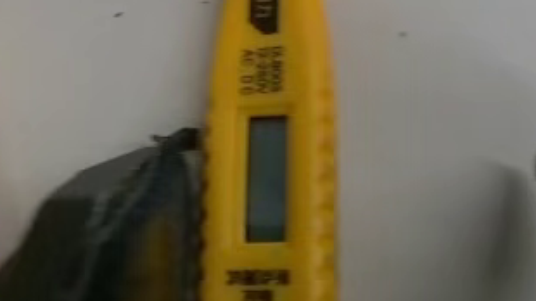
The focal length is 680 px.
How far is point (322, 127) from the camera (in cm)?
9.5
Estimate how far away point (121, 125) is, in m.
0.10
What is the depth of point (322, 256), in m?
0.09
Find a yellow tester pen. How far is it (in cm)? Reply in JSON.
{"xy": [267, 160], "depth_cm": 9.3}
